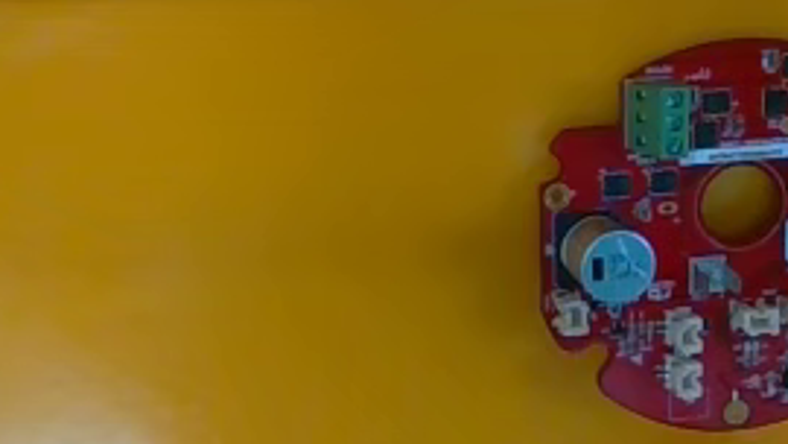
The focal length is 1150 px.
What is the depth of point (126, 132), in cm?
25.1
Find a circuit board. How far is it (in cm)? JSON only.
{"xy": [643, 240], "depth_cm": 24.0}
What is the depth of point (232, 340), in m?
0.271
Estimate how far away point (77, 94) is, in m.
0.248
